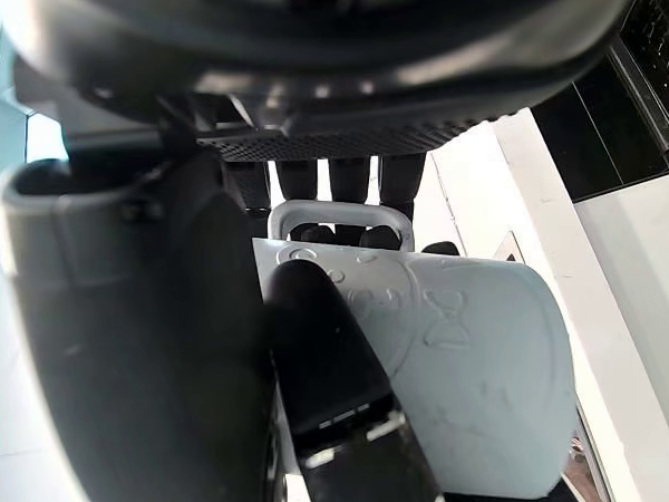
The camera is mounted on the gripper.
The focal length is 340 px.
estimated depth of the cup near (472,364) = 87 mm
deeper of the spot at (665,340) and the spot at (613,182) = the spot at (613,182)
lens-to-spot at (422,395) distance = 87 mm
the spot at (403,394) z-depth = 87 mm
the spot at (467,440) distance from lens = 84 mm
